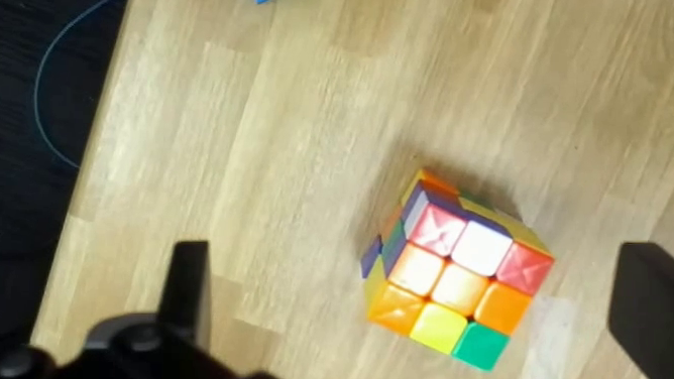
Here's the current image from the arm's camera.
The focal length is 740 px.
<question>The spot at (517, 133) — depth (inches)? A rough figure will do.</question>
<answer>around 13 inches</answer>
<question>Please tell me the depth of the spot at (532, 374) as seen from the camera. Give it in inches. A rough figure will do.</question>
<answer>around 14 inches</answer>
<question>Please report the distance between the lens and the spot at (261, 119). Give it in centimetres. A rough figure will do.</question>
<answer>around 34 centimetres</answer>
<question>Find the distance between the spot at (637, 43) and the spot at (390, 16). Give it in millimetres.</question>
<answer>around 105 millimetres</answer>
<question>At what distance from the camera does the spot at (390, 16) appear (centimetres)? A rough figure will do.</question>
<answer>around 33 centimetres</answer>
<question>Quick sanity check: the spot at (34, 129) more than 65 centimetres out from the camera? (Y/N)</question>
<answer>Y</answer>
